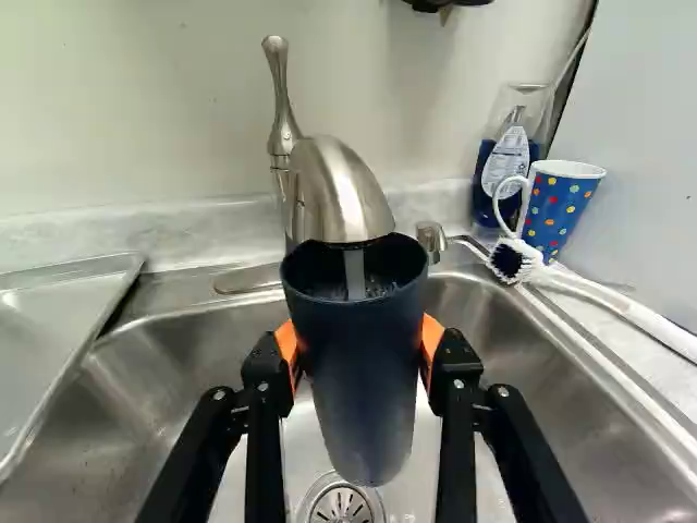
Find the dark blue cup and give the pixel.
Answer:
(362, 381)

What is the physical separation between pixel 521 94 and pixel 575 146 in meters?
0.113

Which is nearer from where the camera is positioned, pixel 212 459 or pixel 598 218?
pixel 212 459

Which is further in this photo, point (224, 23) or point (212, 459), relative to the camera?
point (224, 23)

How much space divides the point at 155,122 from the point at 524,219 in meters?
0.537

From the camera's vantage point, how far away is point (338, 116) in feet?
1.266

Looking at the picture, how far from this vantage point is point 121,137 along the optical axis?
341 millimetres

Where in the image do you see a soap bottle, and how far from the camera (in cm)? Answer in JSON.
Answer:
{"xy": [505, 165], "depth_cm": 40.3}

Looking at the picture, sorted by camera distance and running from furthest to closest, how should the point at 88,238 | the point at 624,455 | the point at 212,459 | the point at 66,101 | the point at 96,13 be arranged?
the point at 88,238
the point at 66,101
the point at 96,13
the point at 624,455
the point at 212,459

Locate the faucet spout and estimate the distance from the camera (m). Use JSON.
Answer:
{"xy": [343, 197], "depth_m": 0.142}

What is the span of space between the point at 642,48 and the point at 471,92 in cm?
20.1

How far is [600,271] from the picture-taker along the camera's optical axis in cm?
36.9

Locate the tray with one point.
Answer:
[49,327]

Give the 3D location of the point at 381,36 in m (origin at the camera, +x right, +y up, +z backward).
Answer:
(0.031, 0.316, -0.344)

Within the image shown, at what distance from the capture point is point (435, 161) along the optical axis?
0.460 metres

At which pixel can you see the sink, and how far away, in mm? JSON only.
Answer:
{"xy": [142, 381], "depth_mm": 331}

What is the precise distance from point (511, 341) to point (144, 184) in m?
0.571

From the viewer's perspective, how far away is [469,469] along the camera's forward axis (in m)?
0.089

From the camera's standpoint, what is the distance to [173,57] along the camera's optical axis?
30.9cm

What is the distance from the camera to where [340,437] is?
0.471 feet

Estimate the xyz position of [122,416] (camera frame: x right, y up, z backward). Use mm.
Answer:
(-286, -175, -308)

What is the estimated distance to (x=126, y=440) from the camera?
31.3cm

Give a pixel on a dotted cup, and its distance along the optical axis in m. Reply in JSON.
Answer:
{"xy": [561, 207], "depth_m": 0.349}
